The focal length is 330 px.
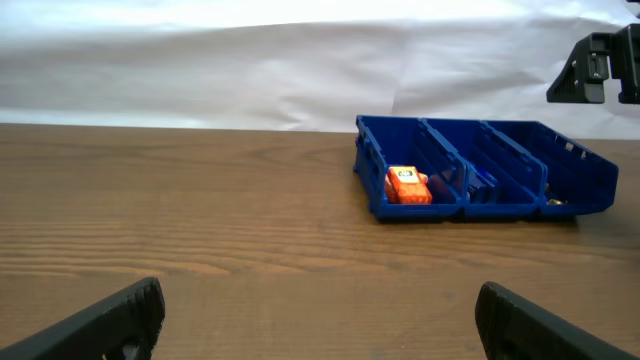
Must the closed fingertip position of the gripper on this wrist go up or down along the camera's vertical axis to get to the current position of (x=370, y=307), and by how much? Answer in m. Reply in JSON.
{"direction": "down", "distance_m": 0.079}

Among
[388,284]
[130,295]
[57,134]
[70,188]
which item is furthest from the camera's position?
[57,134]

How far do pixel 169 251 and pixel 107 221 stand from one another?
9.7 cm

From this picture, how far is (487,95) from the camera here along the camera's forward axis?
61.3 cm

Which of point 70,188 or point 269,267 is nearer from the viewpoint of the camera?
point 269,267

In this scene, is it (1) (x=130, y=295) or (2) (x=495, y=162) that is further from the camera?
(2) (x=495, y=162)

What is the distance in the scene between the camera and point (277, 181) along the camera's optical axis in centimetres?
46.7

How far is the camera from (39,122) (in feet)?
1.90

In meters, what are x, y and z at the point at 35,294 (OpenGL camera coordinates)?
(-0.244, -0.100, -0.282)

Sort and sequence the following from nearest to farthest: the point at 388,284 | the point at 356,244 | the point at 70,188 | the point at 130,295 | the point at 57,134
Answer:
1. the point at 130,295
2. the point at 388,284
3. the point at 356,244
4. the point at 70,188
5. the point at 57,134

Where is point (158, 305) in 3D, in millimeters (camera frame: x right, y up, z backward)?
(-47, -38, -98)

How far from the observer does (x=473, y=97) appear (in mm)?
613

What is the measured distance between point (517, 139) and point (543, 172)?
162 millimetres

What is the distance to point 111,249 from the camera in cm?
33.4

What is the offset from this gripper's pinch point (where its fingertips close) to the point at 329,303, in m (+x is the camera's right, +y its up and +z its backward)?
(0.015, -0.076, -0.198)

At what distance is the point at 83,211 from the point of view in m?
0.38

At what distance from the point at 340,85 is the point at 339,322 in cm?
42.1

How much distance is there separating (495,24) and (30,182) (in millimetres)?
740

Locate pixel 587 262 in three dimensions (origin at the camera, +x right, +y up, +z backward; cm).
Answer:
(30.9, -9.2, -36.1)

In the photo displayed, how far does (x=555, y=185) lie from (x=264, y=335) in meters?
0.46

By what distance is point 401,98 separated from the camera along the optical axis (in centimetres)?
60.1

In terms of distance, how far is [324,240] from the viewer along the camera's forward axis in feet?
1.20

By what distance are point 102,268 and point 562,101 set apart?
1.702 feet

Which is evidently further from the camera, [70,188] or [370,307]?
[70,188]

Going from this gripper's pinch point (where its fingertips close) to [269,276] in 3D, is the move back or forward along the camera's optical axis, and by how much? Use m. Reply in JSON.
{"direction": "forward", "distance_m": 0.221}

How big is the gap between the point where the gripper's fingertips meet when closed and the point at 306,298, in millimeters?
214

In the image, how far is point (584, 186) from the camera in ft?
1.39
